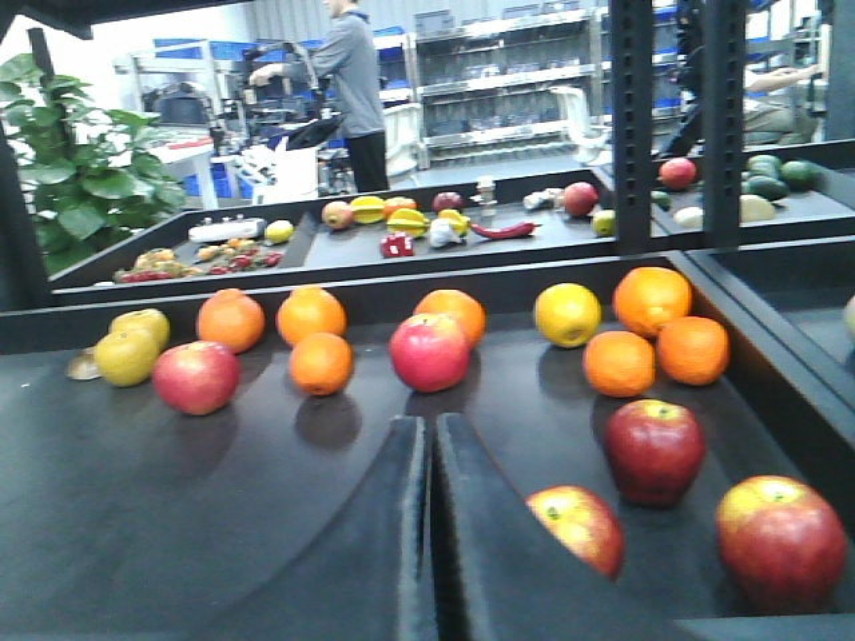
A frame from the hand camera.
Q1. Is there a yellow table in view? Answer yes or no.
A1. No.

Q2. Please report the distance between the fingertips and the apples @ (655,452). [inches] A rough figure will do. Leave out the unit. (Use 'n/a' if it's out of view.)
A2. 17

